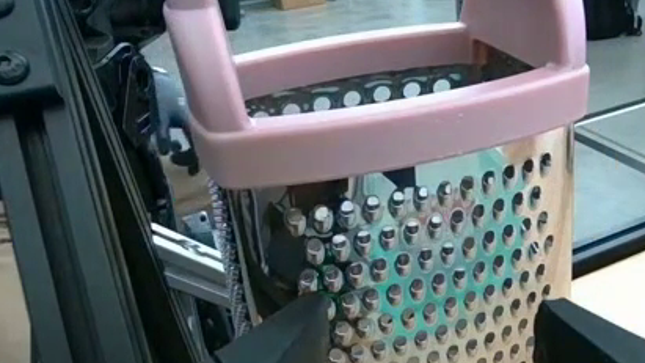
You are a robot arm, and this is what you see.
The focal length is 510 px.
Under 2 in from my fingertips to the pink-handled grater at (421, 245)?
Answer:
yes
